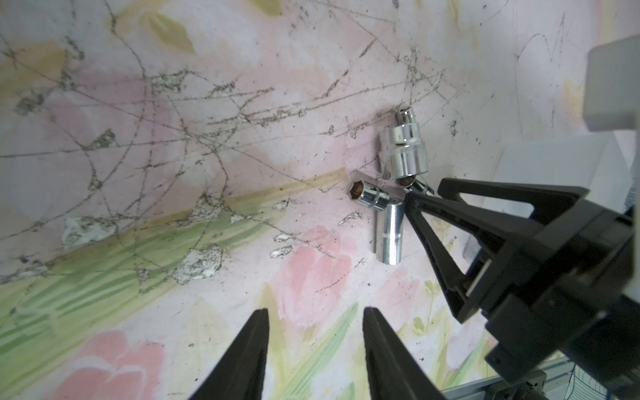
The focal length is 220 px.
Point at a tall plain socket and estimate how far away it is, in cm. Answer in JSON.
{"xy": [390, 218], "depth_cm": 16.5}
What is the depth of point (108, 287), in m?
0.113
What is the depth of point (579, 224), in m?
0.104
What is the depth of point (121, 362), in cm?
12.0
